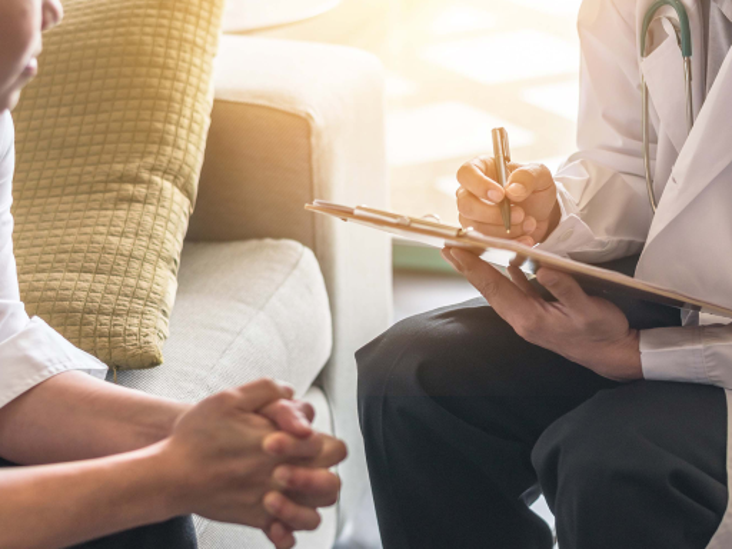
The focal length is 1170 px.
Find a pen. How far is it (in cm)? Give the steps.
Pixel: (502, 170)
Edges: (499, 127), (506, 232)
Size in the image = √((506 - 499)² + (232 - 127)²) = 105 px
True size ≈ 11.1 cm
Distance from the camera = focal length · true size / size in the image = 1170 · 11.1 / 105 = 123.7 cm
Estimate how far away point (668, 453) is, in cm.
105.4
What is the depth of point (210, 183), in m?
1.556
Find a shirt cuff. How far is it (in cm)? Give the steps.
Pixel: (674, 355)
Edges: (641, 345), (704, 365)
Size in the image = √((704 - 641)² + (365 - 345)²) = 66 px
True size ≈ 6.3 cm
Distance from the camera = focal length · true size / size in the image = 1170 · 6.3 / 66 = 111.7 cm
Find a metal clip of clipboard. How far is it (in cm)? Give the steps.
Pixel: (408, 222)
Edges: (353, 210), (463, 233)
Size in the image = √((463 - 353)² + (233 - 210)²) = 112 px
True size ≈ 9.9 cm
Distance from the camera = focal length · true size / size in the image = 1170 · 9.9 / 112 = 103.4 cm
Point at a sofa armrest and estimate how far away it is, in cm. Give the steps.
Pixel: (295, 165)
Edges: (273, 40), (363, 495)
Size in the image = √((363 - 273)² + (495 - 40)²) = 464 px
True size ≈ 61.5 cm
Distance from the camera = focal length · true size / size in the image = 1170 · 61.5 / 464 = 155.1 cm
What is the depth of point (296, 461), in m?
0.950
